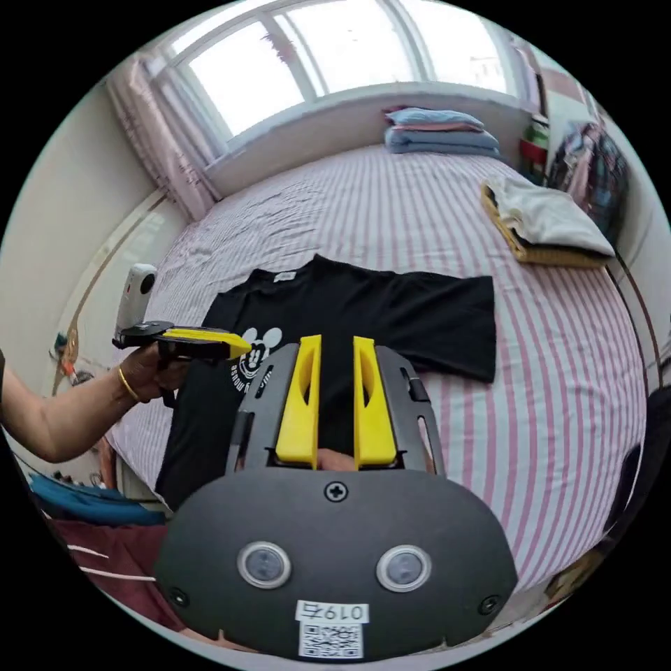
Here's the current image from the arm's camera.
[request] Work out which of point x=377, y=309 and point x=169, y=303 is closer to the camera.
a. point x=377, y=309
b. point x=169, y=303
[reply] a. point x=377, y=309
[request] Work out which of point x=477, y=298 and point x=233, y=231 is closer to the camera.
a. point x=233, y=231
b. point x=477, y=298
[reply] b. point x=477, y=298
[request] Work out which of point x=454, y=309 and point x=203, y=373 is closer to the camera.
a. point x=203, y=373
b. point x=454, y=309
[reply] b. point x=454, y=309
